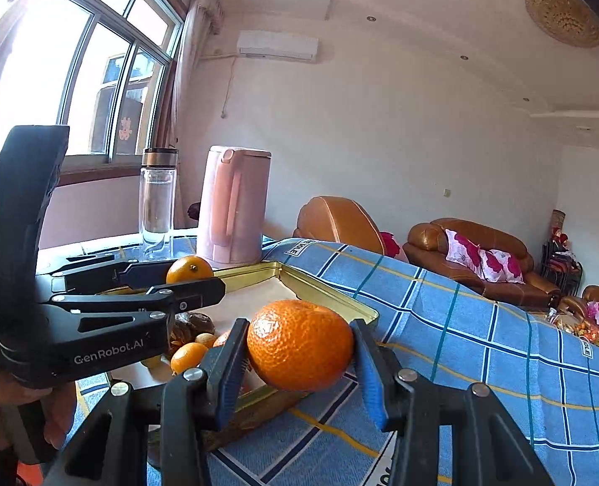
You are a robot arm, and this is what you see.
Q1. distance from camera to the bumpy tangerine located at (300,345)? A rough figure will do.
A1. 0.1m

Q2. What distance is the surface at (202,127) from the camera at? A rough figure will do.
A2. 2.3m

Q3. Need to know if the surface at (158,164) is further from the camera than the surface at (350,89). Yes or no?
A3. no

